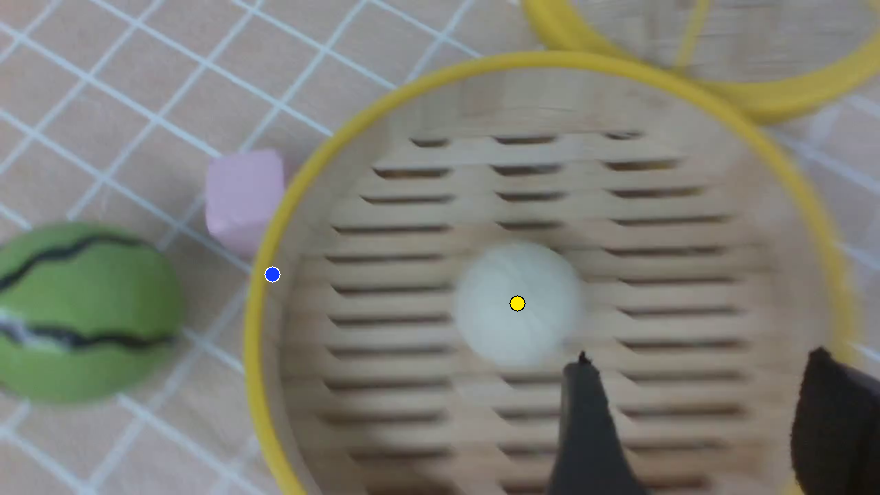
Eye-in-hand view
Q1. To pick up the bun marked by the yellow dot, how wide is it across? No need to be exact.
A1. 5 centimetres

